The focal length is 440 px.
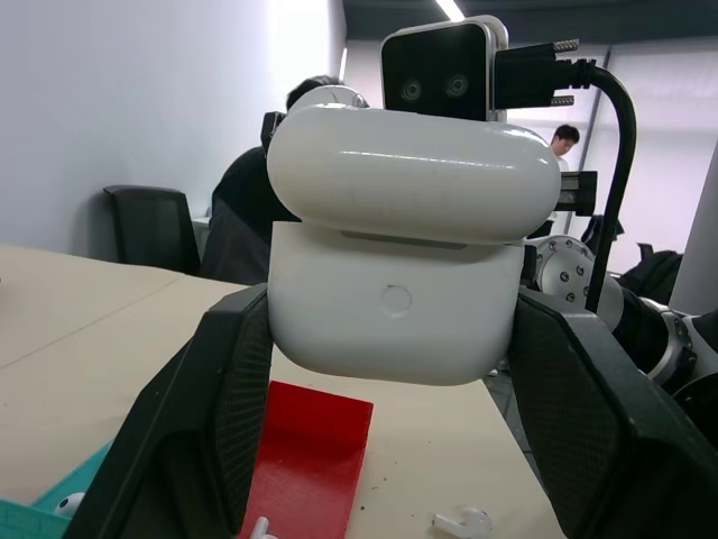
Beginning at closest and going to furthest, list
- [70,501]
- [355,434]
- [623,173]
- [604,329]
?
[604,329], [623,173], [70,501], [355,434]

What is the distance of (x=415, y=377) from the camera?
8.9 centimetres

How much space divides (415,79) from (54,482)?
286 mm

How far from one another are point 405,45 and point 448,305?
121 millimetres

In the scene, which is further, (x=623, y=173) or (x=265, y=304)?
(x=623, y=173)

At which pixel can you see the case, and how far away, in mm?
[398,302], 86 mm

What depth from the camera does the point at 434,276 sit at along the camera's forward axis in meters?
0.09

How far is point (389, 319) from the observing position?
8.5 centimetres

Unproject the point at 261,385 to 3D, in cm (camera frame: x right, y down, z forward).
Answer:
(-1.8, 2.1, 8.2)

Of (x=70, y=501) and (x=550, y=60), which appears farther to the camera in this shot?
(x=70, y=501)

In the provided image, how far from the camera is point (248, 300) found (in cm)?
8.6

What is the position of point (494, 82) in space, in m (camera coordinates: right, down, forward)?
(0.049, -0.068, 0.157)

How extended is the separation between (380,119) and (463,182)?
0.02 meters

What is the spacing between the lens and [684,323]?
275 mm

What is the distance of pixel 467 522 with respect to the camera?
0.28m

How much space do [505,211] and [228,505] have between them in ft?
0.21

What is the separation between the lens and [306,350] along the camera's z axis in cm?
8.7

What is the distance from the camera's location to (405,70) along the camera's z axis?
0.17m
